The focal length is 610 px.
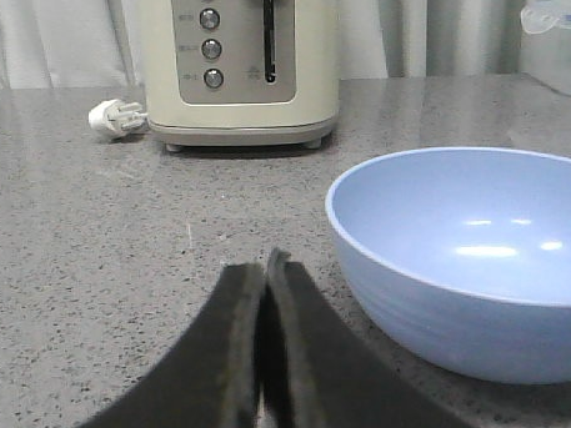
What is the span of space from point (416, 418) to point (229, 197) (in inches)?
12.94

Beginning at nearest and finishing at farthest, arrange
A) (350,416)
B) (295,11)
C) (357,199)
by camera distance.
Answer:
(350,416) < (357,199) < (295,11)

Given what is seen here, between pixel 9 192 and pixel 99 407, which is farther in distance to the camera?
pixel 9 192

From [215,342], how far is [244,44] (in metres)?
0.350

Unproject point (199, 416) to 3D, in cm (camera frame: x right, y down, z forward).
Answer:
(-1.0, 2.2, 6.9)

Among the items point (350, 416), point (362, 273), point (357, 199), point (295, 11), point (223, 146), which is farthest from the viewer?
point (223, 146)

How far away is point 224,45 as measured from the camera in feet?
1.351

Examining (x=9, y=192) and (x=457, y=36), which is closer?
(x=9, y=192)

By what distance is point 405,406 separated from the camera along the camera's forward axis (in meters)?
0.073

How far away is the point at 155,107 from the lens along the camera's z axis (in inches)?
17.49

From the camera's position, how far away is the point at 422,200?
30.3cm

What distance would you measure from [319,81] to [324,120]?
0.098 feet

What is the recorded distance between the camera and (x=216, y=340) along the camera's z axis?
0.292ft

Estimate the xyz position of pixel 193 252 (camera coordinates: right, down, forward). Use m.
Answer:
(-0.050, 0.021, 0.330)

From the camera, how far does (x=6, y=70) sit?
2.234 feet

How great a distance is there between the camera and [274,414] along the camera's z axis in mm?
95

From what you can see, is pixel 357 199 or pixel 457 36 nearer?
pixel 357 199

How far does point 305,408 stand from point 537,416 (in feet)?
0.589

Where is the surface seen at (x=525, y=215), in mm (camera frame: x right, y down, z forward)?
(114, 0, 298)

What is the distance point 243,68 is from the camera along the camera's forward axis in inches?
16.48

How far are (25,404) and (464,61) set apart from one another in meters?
0.600

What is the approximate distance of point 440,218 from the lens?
0.305m

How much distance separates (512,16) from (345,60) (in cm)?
19.7
